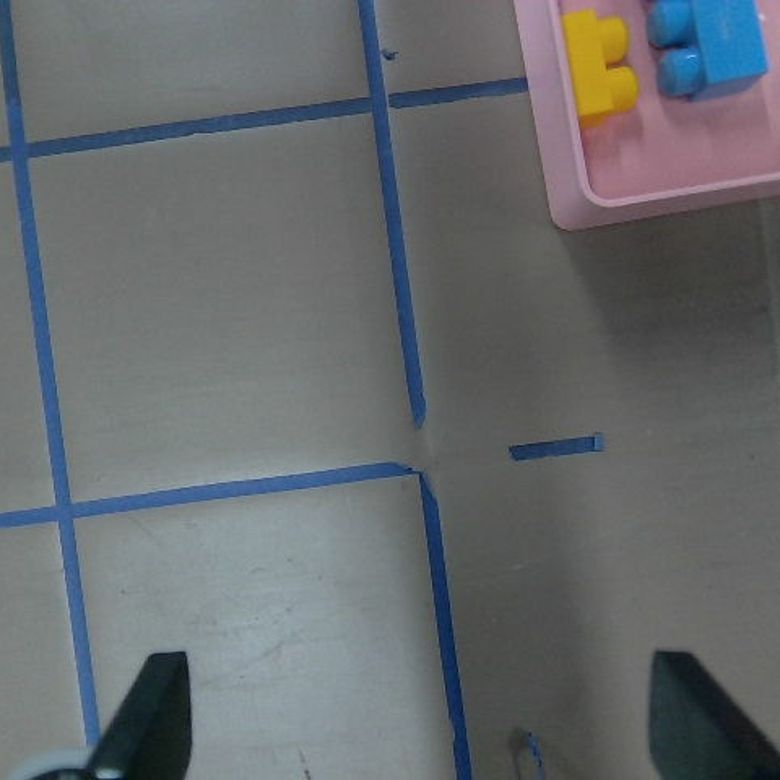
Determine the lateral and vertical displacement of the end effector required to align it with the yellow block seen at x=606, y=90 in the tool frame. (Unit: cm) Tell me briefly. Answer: You'd move 13.1 centimeters to the right and 20.6 centimeters up.
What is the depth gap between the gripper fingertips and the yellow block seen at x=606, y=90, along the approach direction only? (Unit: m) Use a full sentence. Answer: Counting only the direction the gripper points, the yellow block seen at x=606, y=90 is ahead of the jaw tips by 0.323 meters.
